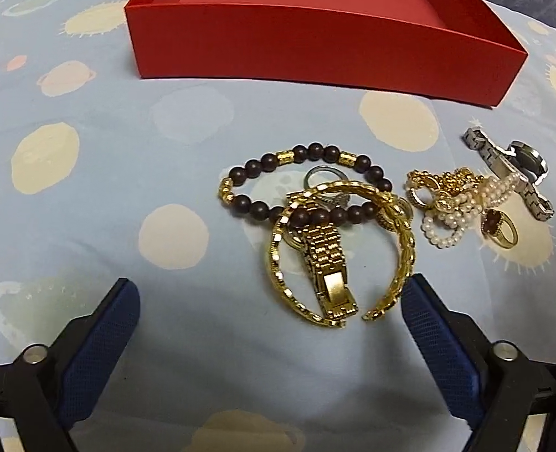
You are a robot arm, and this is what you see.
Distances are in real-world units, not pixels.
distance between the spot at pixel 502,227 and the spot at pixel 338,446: 13.2 centimeters
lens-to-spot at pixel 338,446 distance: 10.4 centimeters
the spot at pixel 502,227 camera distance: 15.3 centimeters
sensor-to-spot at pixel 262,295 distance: 12.9 centimeters
